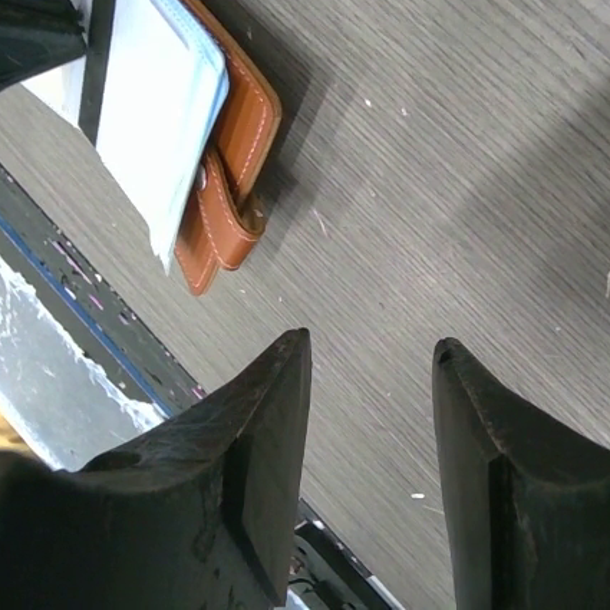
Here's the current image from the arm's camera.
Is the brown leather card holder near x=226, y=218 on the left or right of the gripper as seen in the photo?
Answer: left
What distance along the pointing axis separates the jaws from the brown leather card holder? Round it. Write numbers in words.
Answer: five centimetres
